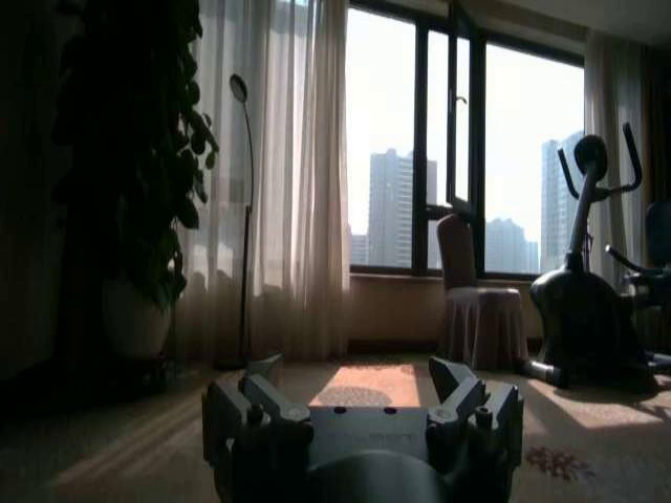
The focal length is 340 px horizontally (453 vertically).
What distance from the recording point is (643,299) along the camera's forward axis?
242.0 cm

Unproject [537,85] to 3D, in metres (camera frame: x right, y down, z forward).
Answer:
(1.989, -1.302, 3.401)

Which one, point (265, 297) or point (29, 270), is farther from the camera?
point (265, 297)

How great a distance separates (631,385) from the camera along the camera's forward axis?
80.87 inches

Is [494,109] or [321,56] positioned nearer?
[321,56]

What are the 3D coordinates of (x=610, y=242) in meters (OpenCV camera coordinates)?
(2.519, -0.105, 3.137)

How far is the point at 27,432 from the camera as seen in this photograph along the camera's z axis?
1216mm

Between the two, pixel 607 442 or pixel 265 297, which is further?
pixel 265 297

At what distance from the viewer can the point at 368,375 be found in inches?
82.25

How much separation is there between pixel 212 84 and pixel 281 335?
138.7cm

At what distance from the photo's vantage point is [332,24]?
258.3cm

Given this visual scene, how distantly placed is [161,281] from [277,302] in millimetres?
912

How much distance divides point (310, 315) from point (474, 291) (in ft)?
3.897

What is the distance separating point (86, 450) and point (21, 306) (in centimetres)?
70.2

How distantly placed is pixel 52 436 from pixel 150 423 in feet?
0.991

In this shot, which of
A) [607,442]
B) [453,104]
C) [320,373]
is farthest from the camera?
[453,104]

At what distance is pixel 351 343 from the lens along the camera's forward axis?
264.0 cm

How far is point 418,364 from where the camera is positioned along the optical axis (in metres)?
2.386

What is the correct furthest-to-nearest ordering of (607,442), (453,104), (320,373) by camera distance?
(453,104) → (320,373) → (607,442)

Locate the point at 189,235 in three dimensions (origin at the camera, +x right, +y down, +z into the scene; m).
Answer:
(-0.991, -0.109, 2.233)

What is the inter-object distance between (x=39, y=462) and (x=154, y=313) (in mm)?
595

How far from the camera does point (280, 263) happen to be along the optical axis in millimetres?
2394

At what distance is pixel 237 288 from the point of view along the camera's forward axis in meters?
2.321
